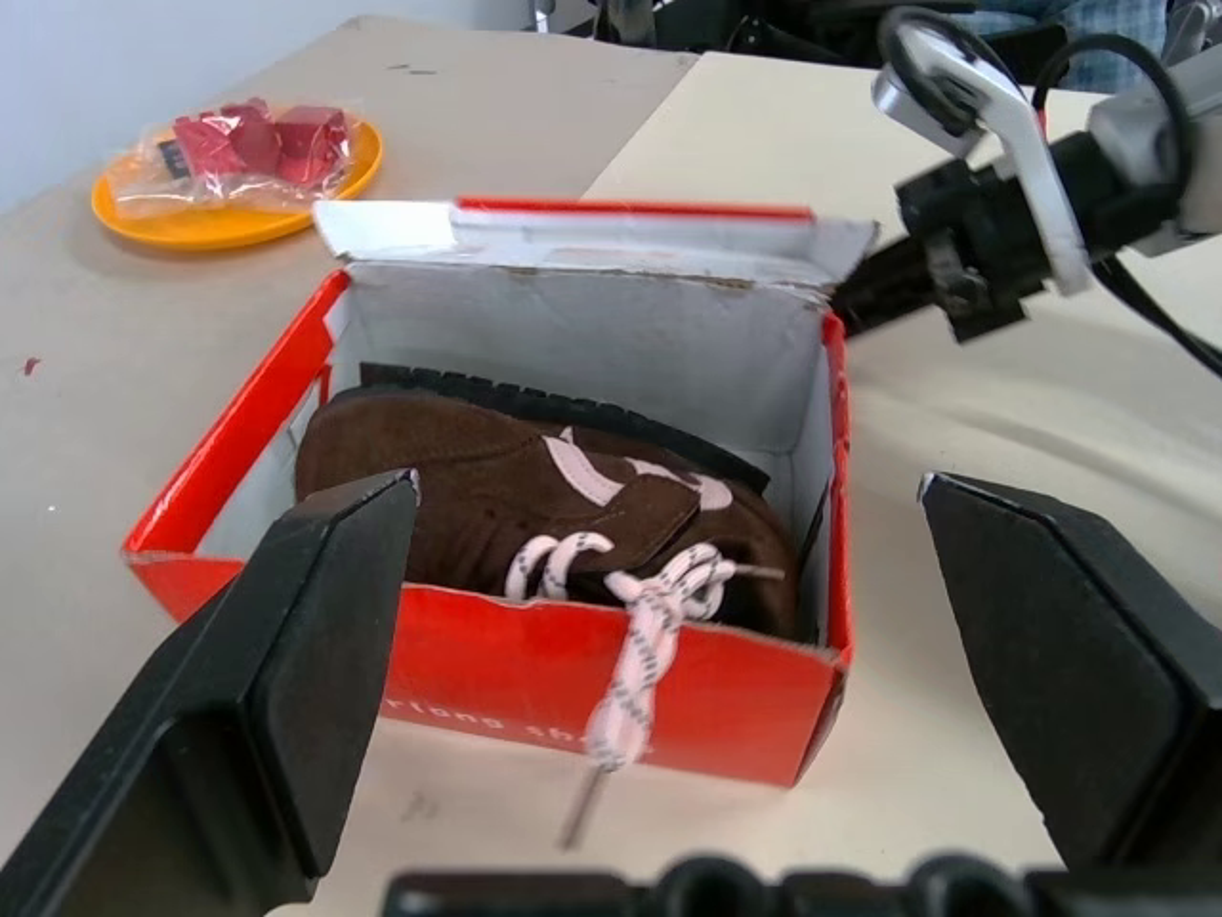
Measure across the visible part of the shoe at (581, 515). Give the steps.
Actual size ≈ 15.9 cm
Endpoints: (297, 467), (792, 551)
Size in pixels = √((792 - 297)² + (551 - 467)²) = 502 px
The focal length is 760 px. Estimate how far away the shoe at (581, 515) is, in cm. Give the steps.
Distance = focal length × actual size / size in pixels = 760 × 15.9 / 502 = 24.1 cm
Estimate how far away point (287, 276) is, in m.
0.429
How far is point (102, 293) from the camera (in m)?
0.427
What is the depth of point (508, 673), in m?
0.201
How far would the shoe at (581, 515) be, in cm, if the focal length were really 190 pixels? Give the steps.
Distance = focal length × actual size / size in pixels = 190 × 15.9 / 502 = 6.0 cm
